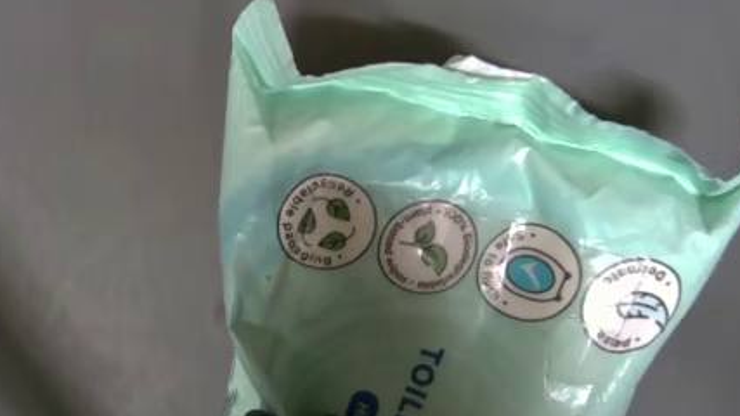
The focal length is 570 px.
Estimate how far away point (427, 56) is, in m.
0.096
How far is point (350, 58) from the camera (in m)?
0.097
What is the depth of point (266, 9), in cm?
9.1
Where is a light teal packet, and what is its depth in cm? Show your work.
Pixel: (475, 236)
Edges: (222, 242), (655, 351)
Size in the image = √((655 - 222)² + (351 - 242)²) = 447 px
Real size ≈ 6.8 cm
Depth = focal length · real size / size in the image = 570 · 6.8 / 447 = 8.7 cm
